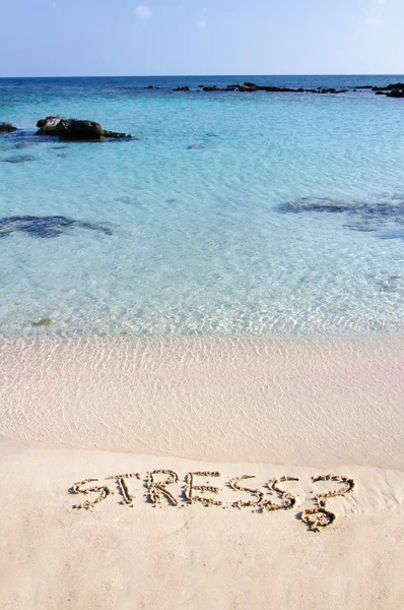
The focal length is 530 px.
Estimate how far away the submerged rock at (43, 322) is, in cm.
698.0
